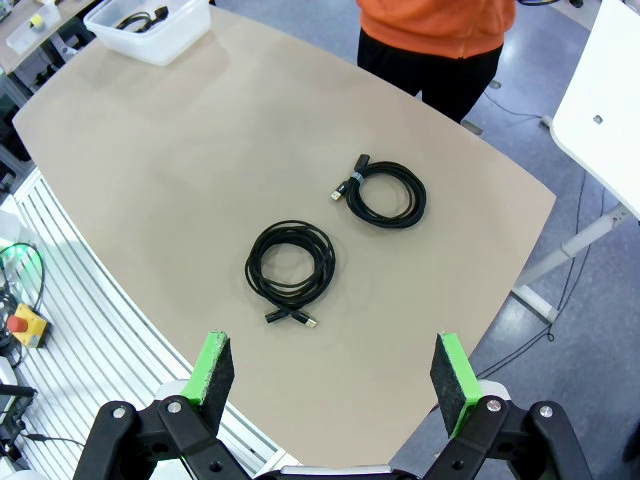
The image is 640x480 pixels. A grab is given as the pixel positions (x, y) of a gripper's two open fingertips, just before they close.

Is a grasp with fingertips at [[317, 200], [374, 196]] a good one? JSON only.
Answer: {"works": true}

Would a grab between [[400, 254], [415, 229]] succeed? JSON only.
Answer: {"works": false, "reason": "finger_hits_object"}

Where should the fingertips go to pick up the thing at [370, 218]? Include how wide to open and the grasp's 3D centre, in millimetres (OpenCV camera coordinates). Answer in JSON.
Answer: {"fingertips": [[334, 183], [366, 191]], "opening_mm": 53, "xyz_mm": [46, -96, 564]}

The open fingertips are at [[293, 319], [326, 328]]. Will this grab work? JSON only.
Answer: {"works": false, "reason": "finger_hits_object"}

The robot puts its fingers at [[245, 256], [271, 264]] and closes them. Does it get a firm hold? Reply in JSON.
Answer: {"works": true}

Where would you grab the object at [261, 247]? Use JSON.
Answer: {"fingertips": [[299, 275], [336, 288]]}

